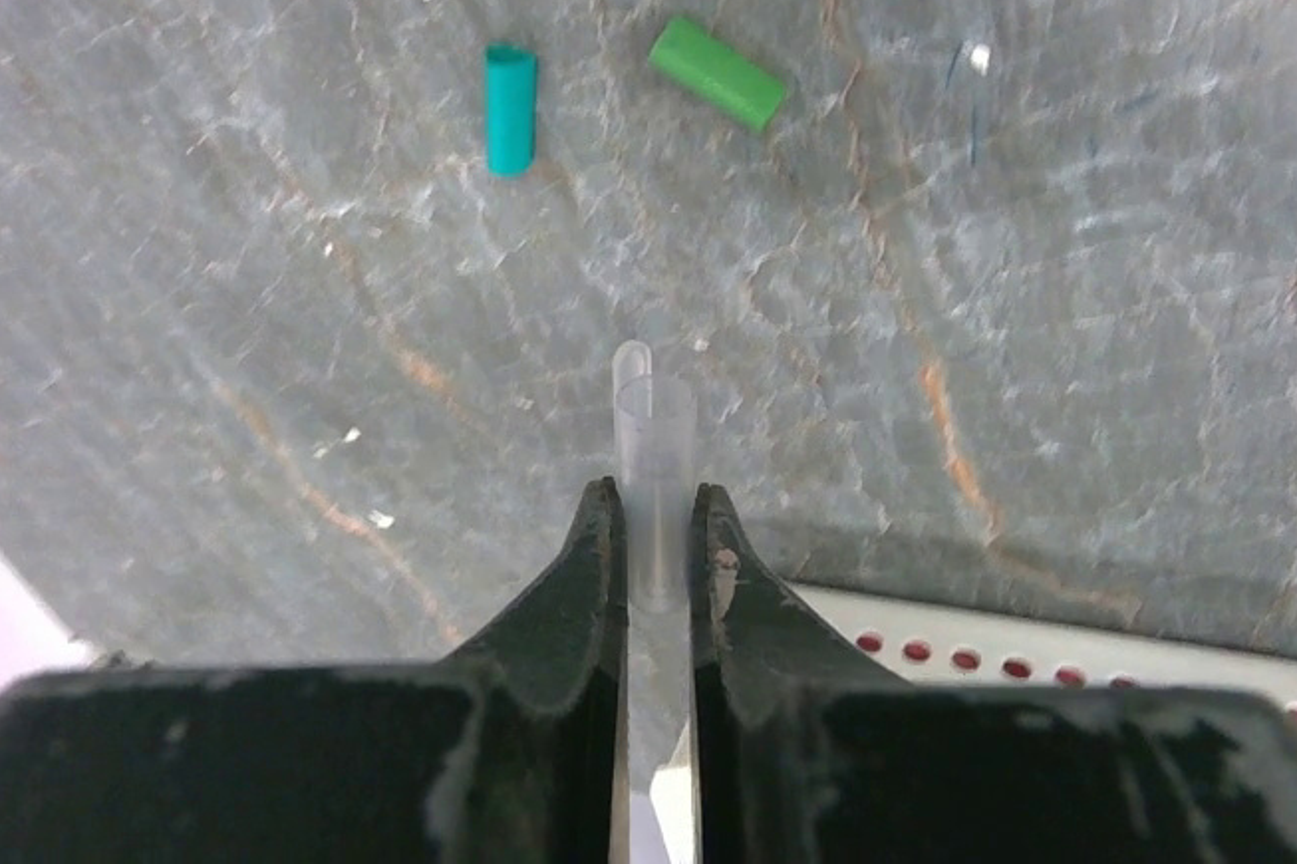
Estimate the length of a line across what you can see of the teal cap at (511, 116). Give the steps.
True size ≈ 3.1 cm
Edge pixels: (511, 46), (511, 175)
Size in pixels = 175 - 46 = 129 px
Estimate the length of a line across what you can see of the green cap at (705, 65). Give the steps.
True size ≈ 3.1 cm
Edge pixels: (660, 35), (776, 112)
Size in pixels = sqrt((776 - 660)^2 + (112 - 35)^2) = 139 px
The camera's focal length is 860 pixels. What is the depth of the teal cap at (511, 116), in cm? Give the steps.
Distance from the camera = focal length * true size / size in pixels = 860 * 3.1 / 129 = 20.7 cm
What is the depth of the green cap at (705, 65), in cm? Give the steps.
Distance from the camera = focal length * true size / size in pixels = 860 * 3.1 / 139 = 19.2 cm
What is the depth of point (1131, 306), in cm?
20.2
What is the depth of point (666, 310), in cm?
24.7
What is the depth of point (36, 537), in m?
0.49
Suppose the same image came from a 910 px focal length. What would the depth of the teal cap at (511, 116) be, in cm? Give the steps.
Distance from the camera = focal length * true size / size in pixels = 910 * 3.1 / 129 = 21.9 cm
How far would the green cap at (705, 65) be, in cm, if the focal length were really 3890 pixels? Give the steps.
Distance from the camera = focal length * true size / size in pixels = 3890 * 3.1 / 139 = 86.8 cm
